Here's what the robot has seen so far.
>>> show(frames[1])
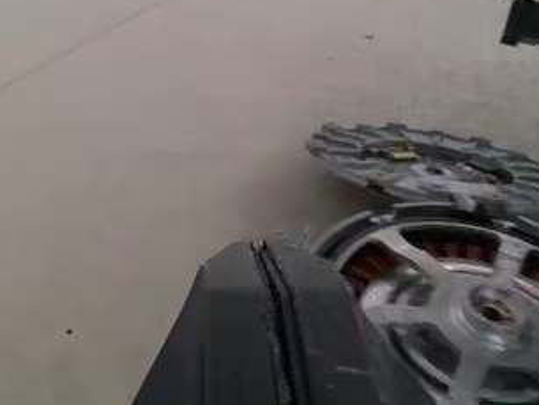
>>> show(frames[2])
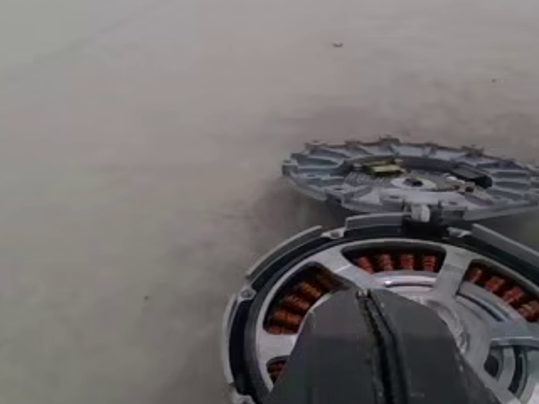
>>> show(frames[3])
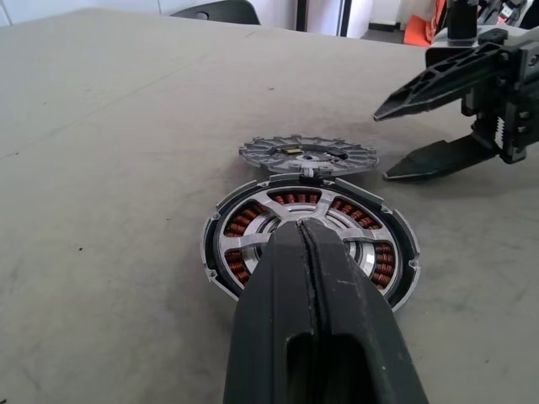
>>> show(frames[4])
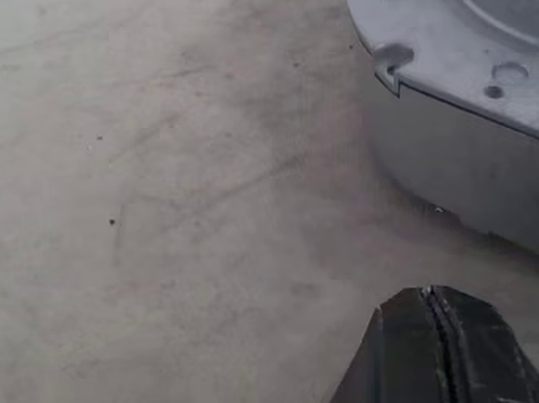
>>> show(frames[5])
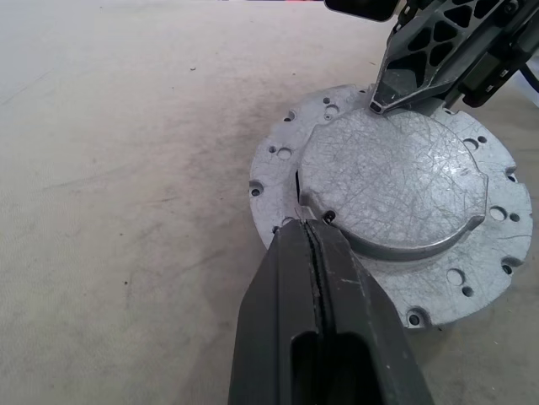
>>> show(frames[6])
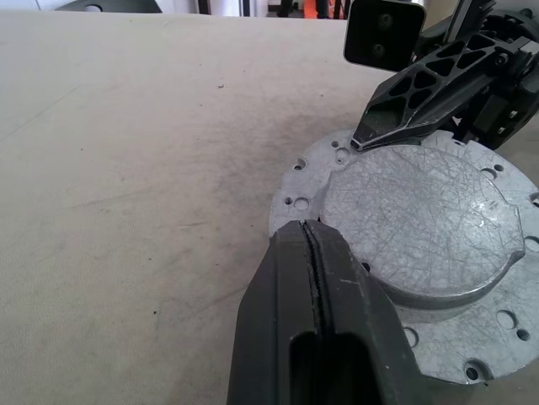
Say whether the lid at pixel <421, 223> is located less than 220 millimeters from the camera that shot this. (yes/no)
Yes.

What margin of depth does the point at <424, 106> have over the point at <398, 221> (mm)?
~22 millimeters.

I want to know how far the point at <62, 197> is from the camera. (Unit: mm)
~170 millimeters.

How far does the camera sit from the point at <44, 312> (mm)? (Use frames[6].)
~120 millimeters.

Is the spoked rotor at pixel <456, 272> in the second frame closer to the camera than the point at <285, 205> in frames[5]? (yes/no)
No.

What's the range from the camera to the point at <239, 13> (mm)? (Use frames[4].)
~170 millimeters.

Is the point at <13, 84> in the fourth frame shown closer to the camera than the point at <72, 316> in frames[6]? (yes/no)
No.

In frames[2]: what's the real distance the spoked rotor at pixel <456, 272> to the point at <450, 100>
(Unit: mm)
~165 millimeters.

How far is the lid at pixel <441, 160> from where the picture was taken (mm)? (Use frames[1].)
~249 millimeters.

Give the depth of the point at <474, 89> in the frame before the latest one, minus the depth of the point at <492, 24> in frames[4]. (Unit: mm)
42 millimeters.

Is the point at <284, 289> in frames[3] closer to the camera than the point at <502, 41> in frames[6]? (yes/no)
Yes.

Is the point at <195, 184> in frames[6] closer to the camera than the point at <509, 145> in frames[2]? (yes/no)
Yes.

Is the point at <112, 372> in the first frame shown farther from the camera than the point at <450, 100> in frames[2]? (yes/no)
No.

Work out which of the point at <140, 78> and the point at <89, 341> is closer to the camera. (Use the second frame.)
The point at <89, 341>.

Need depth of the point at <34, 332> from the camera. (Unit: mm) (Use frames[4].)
~112 millimeters.

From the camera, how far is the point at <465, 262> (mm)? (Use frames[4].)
~103 millimeters.

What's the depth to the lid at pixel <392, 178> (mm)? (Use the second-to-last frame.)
~106 millimeters.

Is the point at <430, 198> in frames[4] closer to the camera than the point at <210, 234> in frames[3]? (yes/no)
Yes.

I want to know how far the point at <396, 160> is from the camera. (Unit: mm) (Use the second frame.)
~240 millimeters.

